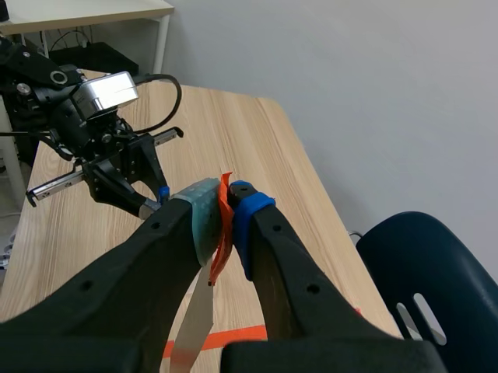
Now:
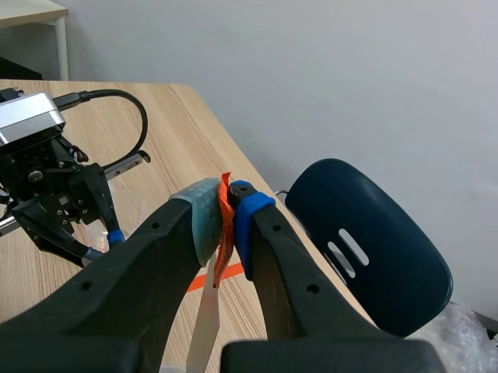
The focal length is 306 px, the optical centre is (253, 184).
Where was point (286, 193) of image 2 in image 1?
[360, 236]
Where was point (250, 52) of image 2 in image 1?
[346, 75]
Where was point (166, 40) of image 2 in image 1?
[261, 50]
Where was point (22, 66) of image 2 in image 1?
[123, 55]
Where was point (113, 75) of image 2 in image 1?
[202, 76]
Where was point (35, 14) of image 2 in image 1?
[146, 11]
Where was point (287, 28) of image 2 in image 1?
[393, 56]
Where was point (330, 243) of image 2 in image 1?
[399, 304]
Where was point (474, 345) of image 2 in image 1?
out of view
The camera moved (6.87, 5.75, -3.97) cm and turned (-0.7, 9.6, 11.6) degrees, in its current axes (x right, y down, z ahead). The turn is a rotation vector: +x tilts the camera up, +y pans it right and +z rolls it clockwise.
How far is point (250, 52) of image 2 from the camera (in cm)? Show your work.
Same point in image 1: (346, 75)
Lens distortion: small
With the camera's turn undone = (346, 75) rotated by (0.7, -9.6, -11.6) degrees = (270, 63)
Shift in x = 270 - 250 = 20 px
Pixels from centre = 270 - 253 = 17 px
Depth = (focal length * move right - pixels from centre * move ahead) / shift = (306 * 6.87 - 17 * (-3.97)) / 20 = (2102.22 - (-67.49)) / 20 = 2169.71 / 20 = 108.5 cm
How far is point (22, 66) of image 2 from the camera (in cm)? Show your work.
Same point in image 1: (123, 55)
Lens distortion: too large to triangulate
Depth: about 121.9 cm
